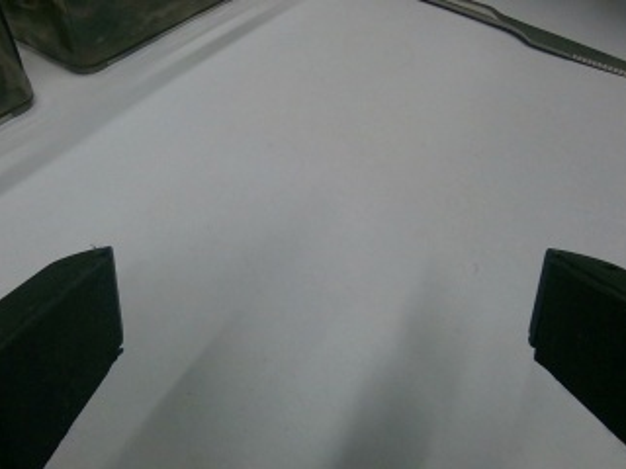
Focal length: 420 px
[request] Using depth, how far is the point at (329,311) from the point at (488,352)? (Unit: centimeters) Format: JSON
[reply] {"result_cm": 5.0}
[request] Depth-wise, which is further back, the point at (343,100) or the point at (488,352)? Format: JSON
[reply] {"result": "point at (343,100)"}
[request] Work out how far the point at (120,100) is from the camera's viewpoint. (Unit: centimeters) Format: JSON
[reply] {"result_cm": 18.2}
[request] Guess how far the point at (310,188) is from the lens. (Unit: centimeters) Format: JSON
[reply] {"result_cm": 16.6}
